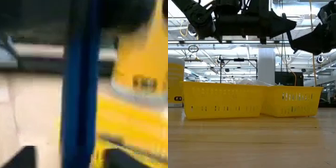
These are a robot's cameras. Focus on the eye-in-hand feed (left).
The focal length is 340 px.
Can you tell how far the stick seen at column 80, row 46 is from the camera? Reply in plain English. In this image, the depth of the stick seen at column 80, row 46 is roughly 3.6in.
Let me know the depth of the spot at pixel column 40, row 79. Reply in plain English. Judging by eye, the spot at pixel column 40, row 79 is 25.2in from the camera.
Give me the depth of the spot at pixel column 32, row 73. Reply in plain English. The distance from the camera to the spot at pixel column 32, row 73 is 26.0in.
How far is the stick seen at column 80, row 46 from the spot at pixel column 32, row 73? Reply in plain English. Straight-line distance, the stick seen at column 80, row 46 to the spot at pixel column 32, row 73: 22.7in.
